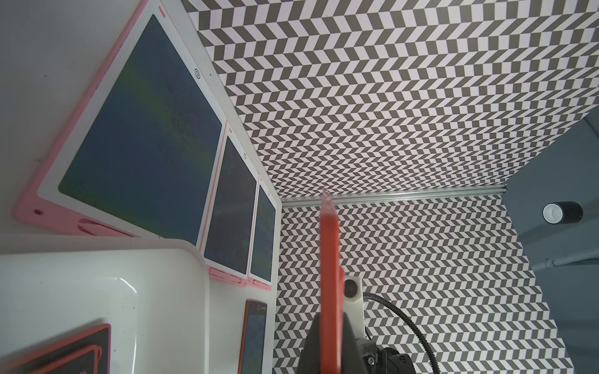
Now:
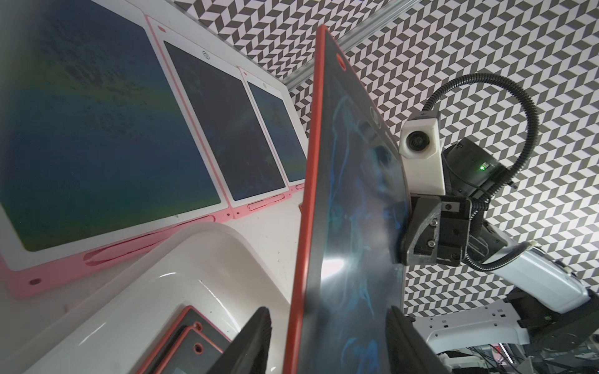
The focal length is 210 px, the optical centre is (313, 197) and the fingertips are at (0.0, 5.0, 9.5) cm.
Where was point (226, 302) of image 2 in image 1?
[138, 351]
